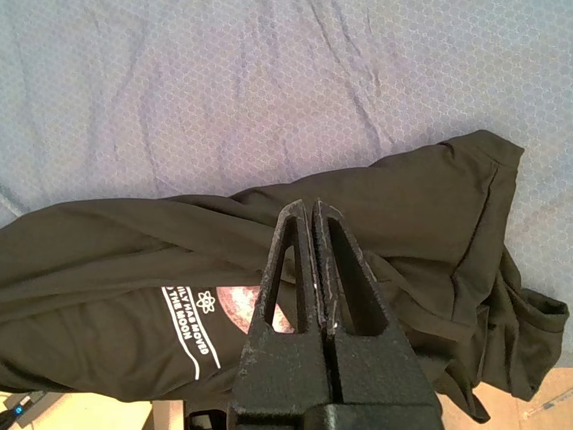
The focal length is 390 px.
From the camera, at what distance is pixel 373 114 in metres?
0.337

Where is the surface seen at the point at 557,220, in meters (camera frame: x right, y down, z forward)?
(0.226, 0.005, 0.323)

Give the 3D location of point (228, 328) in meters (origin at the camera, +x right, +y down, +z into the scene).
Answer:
(-0.058, 0.114, 0.382)

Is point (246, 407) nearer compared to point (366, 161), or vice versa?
point (246, 407)

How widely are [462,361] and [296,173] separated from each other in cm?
21.7

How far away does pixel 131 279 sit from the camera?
37.2 cm

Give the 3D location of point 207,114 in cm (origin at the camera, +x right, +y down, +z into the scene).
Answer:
(-7.5, -9.5, 36.4)

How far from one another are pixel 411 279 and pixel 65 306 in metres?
0.344

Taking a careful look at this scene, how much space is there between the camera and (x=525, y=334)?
0.320m

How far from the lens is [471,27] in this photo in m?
0.325

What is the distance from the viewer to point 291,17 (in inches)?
13.95

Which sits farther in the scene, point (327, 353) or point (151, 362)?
point (151, 362)

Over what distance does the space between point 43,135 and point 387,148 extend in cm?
35.1

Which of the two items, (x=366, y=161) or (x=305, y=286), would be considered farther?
(x=366, y=161)

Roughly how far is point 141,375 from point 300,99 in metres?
0.331

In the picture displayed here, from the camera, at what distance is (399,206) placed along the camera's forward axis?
31.3 centimetres

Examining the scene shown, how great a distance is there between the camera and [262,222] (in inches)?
13.19

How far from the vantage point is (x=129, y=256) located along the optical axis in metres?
0.372

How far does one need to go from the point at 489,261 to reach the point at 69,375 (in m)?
0.446

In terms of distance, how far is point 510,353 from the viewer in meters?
0.324

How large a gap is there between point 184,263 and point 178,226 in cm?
3.7
